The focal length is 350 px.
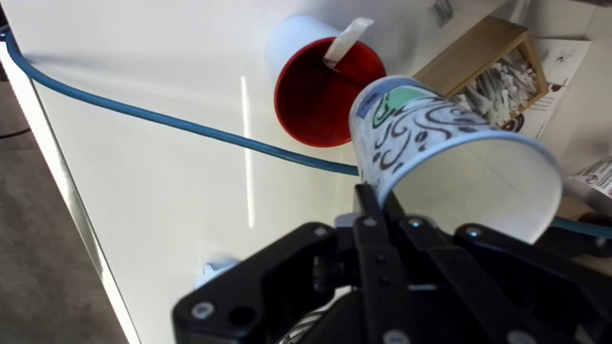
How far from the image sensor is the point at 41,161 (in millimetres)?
1229

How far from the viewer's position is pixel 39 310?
1633 millimetres

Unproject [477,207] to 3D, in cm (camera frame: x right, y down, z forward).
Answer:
(9.5, 1.9, 19.8)

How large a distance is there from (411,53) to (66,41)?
13.11 inches

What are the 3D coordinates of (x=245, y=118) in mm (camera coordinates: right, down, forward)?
(-69, -61, 384)

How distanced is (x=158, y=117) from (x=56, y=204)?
4.403ft

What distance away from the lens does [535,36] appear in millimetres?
409

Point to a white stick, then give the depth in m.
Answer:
(347,42), 0.231 m

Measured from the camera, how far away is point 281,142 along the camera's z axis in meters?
0.41

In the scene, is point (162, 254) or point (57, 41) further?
point (162, 254)

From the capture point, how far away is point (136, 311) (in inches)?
20.51

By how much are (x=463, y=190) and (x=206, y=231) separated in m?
0.35

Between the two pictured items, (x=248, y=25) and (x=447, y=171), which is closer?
(x=447, y=171)

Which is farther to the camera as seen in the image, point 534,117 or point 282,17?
point 534,117

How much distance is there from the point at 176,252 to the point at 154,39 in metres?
0.28

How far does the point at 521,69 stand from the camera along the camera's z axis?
0.35 meters

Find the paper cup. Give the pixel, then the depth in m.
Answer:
(406,126), 0.164 m

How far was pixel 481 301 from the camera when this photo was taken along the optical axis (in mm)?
81

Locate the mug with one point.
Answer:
[286,36]

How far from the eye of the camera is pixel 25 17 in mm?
287
